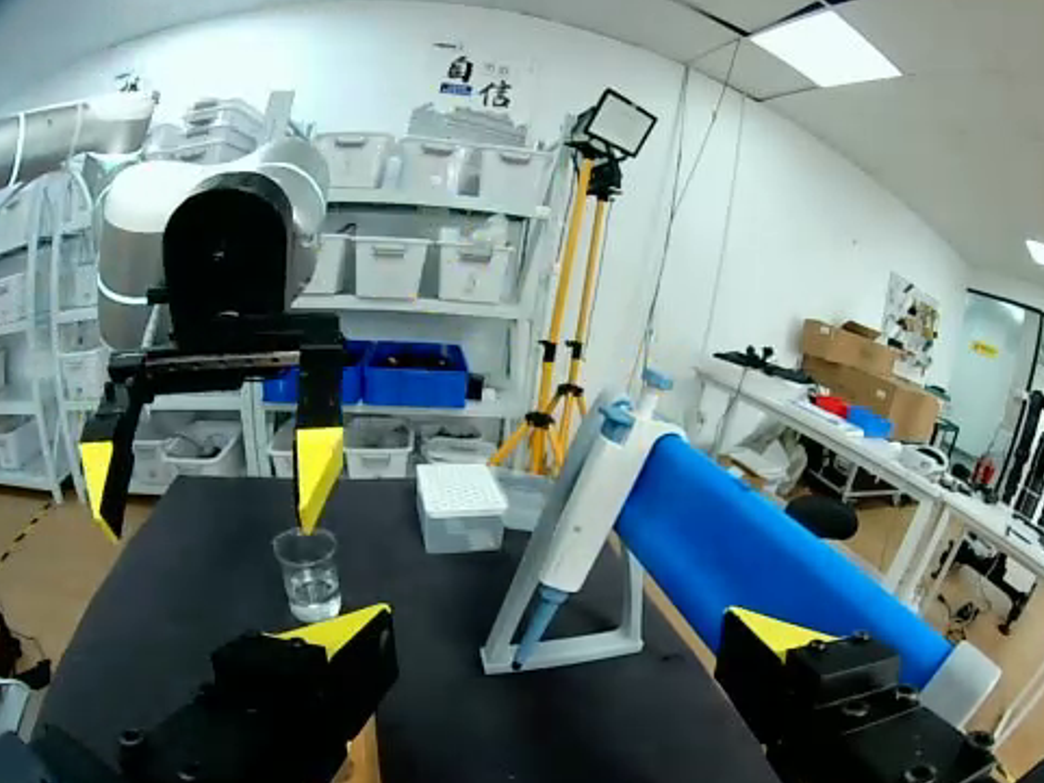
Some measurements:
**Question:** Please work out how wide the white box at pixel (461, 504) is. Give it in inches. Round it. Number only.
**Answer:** 4

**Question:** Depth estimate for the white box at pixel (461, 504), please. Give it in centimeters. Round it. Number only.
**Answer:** 56

